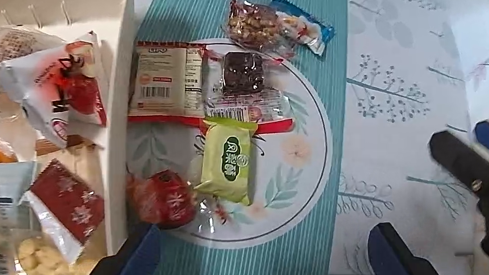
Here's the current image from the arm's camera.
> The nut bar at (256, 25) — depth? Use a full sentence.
The range from the camera to the nut bar at (256, 25) is 290 millimetres.
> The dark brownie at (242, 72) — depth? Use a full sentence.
The range from the camera to the dark brownie at (242, 72) is 286 millimetres.
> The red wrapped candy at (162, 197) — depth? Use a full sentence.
The range from the camera to the red wrapped candy at (162, 197) is 225 millimetres.
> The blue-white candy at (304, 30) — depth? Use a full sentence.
The range from the camera to the blue-white candy at (304, 30) is 312 millimetres.
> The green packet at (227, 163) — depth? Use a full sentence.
The range from the camera to the green packet at (227, 163) is 259 millimetres.
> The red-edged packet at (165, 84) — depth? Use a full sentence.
The range from the camera to the red-edged packet at (165, 84) is 267 millimetres.
